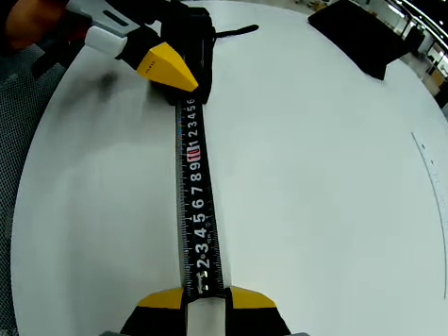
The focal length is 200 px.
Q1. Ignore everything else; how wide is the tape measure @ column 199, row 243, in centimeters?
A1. Around 2.4 centimeters across.

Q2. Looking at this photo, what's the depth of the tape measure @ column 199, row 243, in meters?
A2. Estimated at 0.118 meters.

